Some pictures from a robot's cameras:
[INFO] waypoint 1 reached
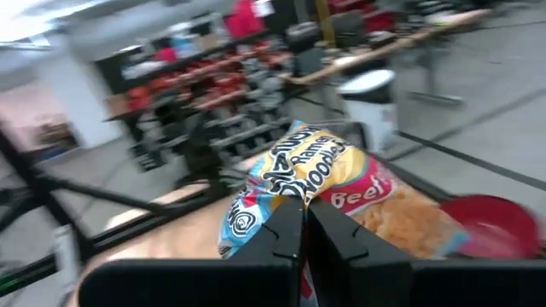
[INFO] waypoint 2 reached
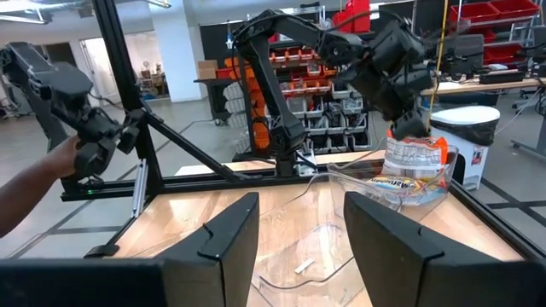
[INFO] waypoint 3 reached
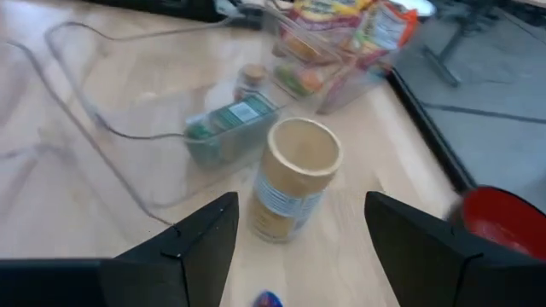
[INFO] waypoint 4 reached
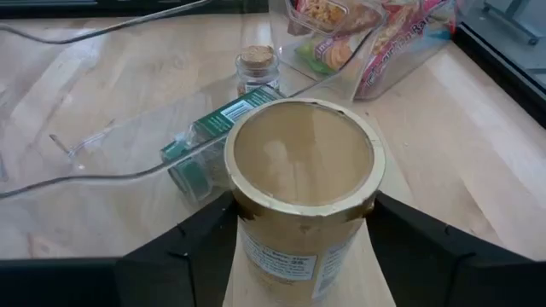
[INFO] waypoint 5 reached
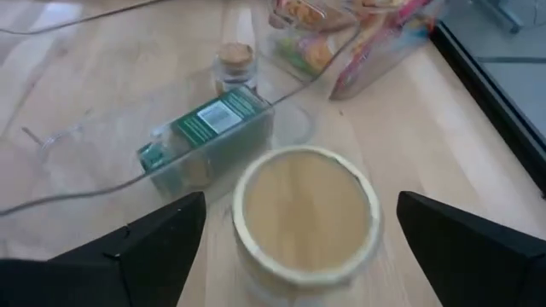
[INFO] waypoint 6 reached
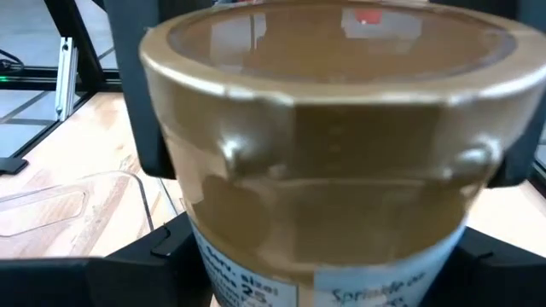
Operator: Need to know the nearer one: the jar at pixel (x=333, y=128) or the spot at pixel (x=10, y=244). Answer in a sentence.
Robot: It's the jar at pixel (x=333, y=128).
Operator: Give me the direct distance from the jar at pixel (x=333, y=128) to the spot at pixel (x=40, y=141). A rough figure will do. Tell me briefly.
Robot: Around 2 feet, point to point.
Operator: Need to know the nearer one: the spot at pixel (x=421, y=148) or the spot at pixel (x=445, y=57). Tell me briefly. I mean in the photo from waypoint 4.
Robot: the spot at pixel (x=421, y=148)
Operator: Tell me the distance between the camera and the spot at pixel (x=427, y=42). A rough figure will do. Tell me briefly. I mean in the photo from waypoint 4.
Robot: Approximately 1 foot.
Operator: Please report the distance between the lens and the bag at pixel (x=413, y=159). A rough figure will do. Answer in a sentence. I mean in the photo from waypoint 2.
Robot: That's 2 feet.
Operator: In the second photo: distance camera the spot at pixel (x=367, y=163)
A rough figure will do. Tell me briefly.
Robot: Roughly 2 feet from the viewpoint.
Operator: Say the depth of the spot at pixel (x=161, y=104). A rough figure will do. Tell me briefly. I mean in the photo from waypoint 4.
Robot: Around 1 foot.
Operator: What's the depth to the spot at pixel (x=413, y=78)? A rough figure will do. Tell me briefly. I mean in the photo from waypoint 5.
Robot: 1 foot, roughly.
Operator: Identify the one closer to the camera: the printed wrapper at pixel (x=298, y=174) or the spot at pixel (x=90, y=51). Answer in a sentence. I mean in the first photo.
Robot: The printed wrapper at pixel (x=298, y=174) is nearer.
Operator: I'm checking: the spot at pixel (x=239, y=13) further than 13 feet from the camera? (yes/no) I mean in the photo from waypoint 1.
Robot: No
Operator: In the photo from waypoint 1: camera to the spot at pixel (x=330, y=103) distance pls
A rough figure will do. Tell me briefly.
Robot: Estimated at 10 feet.
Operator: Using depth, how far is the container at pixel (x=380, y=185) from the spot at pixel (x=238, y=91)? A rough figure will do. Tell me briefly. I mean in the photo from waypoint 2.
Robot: Just about 8 feet.
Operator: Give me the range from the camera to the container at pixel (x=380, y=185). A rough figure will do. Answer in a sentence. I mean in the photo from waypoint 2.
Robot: That's 2 feet.
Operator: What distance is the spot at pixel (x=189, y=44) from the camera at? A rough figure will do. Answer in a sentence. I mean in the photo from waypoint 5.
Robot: I'd say 1 foot.
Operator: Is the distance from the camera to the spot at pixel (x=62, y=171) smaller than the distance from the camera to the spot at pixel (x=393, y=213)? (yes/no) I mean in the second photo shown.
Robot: No
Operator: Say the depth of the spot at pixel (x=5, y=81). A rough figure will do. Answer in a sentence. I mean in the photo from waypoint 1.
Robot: I'd estimate 14 feet.
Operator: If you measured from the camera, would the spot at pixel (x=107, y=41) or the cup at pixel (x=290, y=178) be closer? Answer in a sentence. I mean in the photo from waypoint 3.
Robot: The cup at pixel (x=290, y=178) sits closer.
